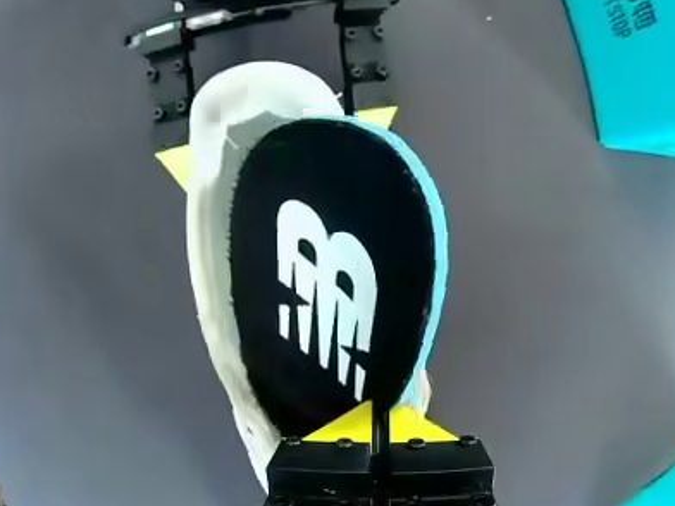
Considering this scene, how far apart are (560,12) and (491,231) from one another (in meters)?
0.216

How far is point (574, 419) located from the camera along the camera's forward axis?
9.38 inches

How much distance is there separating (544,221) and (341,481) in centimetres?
22.6

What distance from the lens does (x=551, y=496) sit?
0.793 feet

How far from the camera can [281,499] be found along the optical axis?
0.070m

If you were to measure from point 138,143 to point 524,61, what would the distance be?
10.89 inches

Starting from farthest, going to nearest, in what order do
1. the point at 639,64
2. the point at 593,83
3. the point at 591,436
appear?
the point at 591,436
the point at 593,83
the point at 639,64

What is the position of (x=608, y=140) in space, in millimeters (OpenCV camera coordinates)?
(210, -94, 217)

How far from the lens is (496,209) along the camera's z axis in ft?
0.730

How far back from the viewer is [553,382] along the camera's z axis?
23.4 centimetres

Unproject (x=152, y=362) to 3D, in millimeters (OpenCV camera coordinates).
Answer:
(-124, 70, 210)

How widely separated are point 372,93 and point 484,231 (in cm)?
12.0

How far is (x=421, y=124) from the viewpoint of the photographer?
0.216 m

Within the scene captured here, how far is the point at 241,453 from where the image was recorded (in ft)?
0.712

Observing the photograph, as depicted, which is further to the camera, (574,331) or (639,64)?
(574,331)

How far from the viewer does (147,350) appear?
0.686ft

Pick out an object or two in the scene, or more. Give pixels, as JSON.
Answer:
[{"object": "black insole", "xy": [322, 279]}]
